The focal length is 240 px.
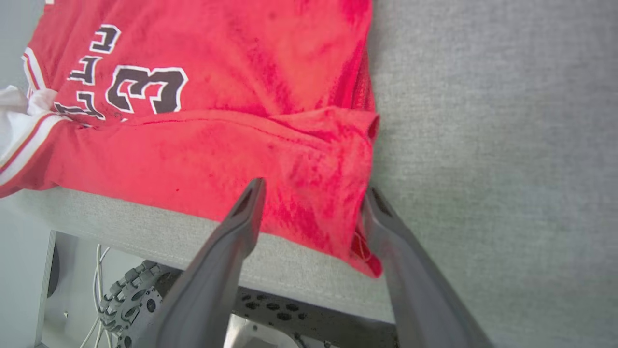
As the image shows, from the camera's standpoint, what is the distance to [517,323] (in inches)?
3.98

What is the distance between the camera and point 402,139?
119 millimetres

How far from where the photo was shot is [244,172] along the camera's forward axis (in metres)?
0.141

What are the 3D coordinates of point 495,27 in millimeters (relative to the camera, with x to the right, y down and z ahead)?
(88, -67, 106)

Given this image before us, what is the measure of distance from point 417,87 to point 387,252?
0.085 metres

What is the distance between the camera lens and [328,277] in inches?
5.29

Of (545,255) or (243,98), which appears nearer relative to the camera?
(545,255)

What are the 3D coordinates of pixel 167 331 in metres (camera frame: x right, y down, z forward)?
(-0.032, 0.037, 0.052)

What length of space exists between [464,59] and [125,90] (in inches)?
9.09

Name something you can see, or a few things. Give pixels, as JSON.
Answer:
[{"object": "toothed wheel", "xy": [140, 290]}]

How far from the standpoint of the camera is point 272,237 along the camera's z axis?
0.147m

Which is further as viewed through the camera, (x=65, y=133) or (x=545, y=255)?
(x=65, y=133)

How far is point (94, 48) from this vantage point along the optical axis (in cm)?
20.1

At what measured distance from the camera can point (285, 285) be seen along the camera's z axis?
0.473 feet

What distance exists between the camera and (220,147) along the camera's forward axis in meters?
0.146

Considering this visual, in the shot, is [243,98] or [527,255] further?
[243,98]

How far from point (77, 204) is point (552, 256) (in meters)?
0.362

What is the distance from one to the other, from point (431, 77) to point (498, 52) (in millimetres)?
30
